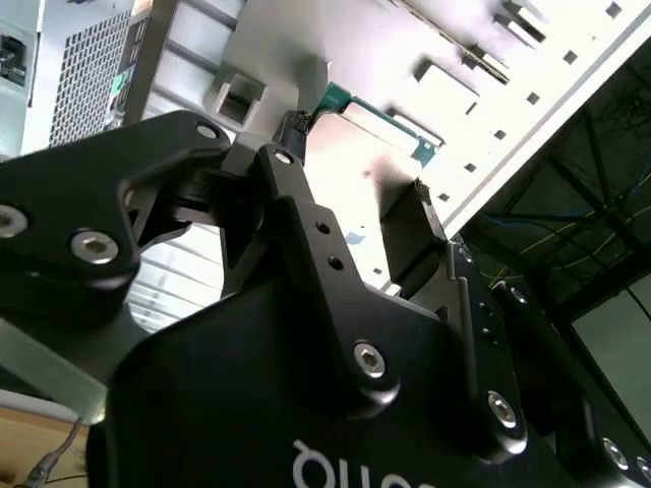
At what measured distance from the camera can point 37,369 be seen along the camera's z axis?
61 millimetres

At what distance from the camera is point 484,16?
12.07 inches

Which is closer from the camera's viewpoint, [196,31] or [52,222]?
[52,222]

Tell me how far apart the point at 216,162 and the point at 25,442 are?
1230 mm

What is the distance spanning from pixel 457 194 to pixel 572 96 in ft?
0.43

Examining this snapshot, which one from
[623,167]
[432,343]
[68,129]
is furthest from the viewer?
[623,167]

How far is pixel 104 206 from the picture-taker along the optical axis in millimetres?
71

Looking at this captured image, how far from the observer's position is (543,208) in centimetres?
137.4

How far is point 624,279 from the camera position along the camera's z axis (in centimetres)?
117.2

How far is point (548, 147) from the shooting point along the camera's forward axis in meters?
1.23

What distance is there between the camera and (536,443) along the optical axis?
8.4 cm

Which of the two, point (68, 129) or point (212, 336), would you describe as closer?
point (212, 336)

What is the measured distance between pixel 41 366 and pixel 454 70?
349 millimetres

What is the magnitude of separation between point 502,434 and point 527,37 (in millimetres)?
314

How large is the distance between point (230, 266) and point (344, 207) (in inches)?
2.50

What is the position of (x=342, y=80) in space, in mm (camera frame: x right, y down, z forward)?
(16, -135, 335)

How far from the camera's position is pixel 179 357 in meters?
0.06

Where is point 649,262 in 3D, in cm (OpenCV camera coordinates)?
(88.9, 5.5, 108.6)

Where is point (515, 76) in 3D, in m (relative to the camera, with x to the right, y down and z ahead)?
(0.163, -0.141, 0.339)

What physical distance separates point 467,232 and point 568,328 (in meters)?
0.45

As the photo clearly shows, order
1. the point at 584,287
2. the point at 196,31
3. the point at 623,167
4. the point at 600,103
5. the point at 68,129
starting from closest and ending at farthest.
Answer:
the point at 68,129
the point at 196,31
the point at 600,103
the point at 623,167
the point at 584,287

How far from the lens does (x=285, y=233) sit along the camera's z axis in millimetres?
89

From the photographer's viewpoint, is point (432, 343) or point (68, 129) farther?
point (68, 129)
